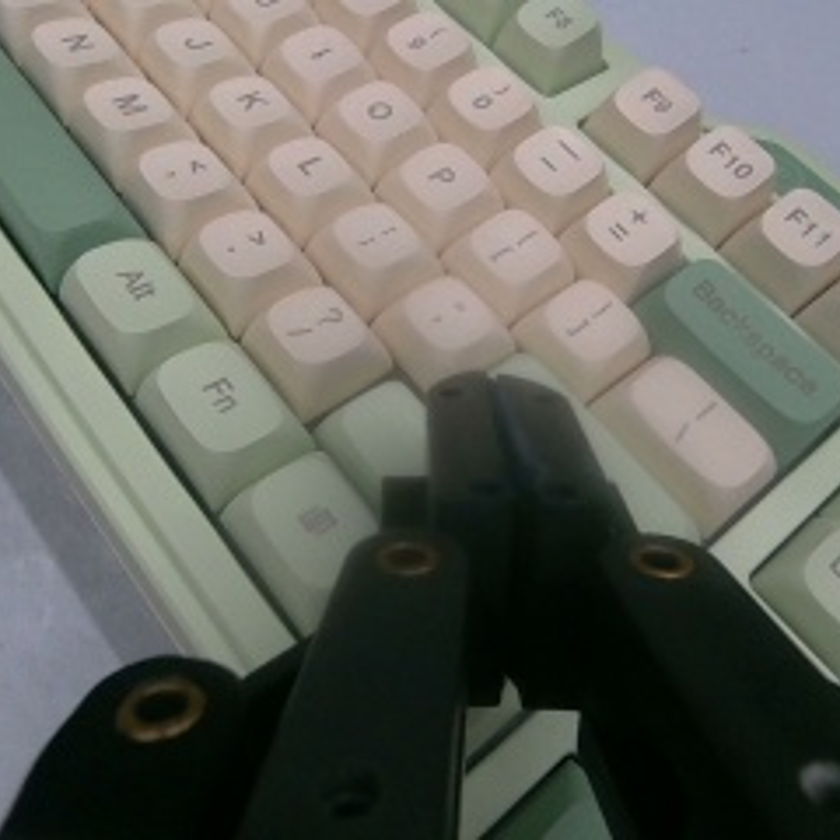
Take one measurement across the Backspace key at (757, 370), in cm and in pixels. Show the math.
Real size ≈ 3.5 cm
Edges: (668, 278), (822, 436)
Size in pixels = √((822 − 668)² + (436 − 278)²) = 221 px
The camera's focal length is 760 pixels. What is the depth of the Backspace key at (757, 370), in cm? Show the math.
Distance from the camera = focal length × real size / size in pixels = 760 × 3.5 / 221 = 12.0 cm
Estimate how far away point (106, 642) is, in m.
0.12
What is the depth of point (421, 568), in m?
0.07
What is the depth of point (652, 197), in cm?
14.6
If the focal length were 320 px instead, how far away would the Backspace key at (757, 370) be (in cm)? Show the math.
Distance from the camera = focal length × real size / size in pixels = 320 × 3.5 / 221 = 5.1 cm
